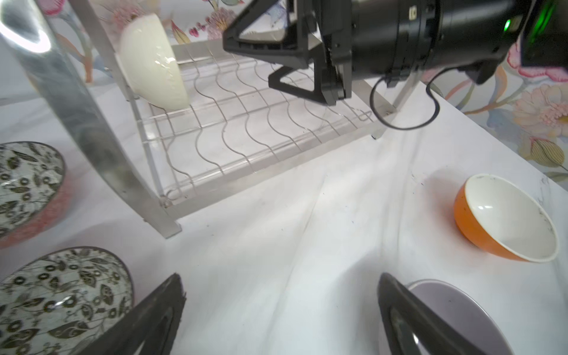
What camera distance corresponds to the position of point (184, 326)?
208mm

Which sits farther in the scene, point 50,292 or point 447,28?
point 50,292

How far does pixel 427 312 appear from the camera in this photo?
0.226ft

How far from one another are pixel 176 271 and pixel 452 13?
331 mm

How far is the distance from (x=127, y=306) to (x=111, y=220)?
10.7 centimetres

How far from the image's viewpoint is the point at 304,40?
131mm

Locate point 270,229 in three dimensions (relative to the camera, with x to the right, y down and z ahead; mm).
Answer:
(-15, 72, 272)

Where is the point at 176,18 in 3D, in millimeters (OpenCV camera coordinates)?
(-214, -296, 408)

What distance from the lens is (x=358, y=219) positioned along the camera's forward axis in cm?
29.7

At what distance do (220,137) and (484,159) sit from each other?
51.6 cm

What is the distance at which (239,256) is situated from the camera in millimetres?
250

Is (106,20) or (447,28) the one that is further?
(106,20)

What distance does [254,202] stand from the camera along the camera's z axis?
0.950 feet

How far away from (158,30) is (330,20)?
8.53 inches

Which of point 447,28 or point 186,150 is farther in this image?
point 186,150

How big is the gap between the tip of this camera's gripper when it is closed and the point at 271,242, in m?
0.174

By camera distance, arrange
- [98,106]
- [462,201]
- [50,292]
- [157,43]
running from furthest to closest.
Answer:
[462,201] → [157,43] → [50,292] → [98,106]

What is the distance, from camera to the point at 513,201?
30.0cm

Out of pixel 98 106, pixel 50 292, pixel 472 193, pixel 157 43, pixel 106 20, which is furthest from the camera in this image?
pixel 106 20

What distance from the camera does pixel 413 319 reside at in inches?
2.79

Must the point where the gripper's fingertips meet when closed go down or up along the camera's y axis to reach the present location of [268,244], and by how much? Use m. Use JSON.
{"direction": "down", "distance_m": 0.037}

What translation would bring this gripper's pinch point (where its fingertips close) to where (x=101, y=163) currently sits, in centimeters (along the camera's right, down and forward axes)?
(-12.5, -5.7, 4.5)

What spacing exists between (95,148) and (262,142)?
0.234 metres

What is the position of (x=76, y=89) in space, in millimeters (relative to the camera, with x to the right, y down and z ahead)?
(-122, -47, 119)

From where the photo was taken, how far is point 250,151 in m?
0.333

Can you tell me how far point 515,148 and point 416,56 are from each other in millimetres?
562

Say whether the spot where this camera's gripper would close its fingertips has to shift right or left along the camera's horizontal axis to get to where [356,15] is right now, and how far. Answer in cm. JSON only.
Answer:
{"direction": "right", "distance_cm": 5.8}
